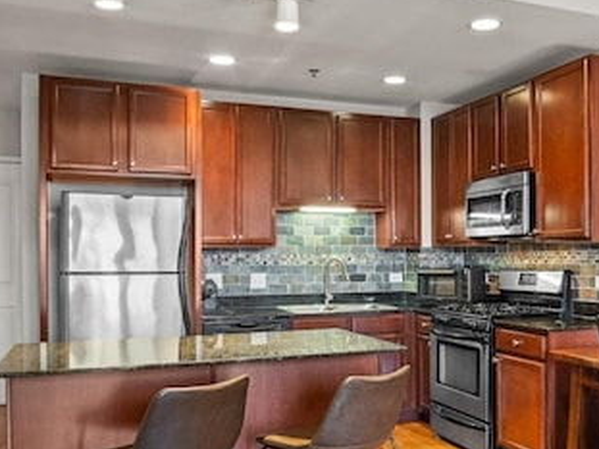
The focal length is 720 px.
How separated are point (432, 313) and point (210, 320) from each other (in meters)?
1.49

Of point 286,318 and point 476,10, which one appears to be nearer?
point 476,10

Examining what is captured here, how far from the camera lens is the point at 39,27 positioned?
405 cm

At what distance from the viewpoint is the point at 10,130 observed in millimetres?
6545

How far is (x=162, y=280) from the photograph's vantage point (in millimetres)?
4793

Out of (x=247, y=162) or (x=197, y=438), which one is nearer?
(x=197, y=438)

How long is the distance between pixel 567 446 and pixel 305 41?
2.63m

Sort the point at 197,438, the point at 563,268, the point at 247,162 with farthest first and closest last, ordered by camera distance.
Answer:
the point at 247,162 → the point at 563,268 → the point at 197,438

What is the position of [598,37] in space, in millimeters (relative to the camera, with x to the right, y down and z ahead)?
(1677, -1053, 3945)

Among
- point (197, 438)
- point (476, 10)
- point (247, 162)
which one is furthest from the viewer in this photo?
point (247, 162)

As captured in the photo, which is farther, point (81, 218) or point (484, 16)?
point (81, 218)

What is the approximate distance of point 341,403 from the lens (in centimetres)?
245

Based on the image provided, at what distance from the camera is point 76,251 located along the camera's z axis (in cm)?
467

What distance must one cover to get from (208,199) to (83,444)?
2.64 metres

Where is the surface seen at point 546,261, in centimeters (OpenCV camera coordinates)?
(167, 25, 474)

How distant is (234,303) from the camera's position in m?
5.56

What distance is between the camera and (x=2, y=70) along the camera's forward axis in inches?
199

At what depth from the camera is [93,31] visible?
4.09m

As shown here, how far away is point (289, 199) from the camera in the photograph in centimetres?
542

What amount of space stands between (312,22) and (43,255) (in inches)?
86.9

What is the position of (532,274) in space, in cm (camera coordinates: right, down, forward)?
(157, 34, 472)

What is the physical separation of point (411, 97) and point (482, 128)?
0.87 m

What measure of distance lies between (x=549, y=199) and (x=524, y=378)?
42.0 inches
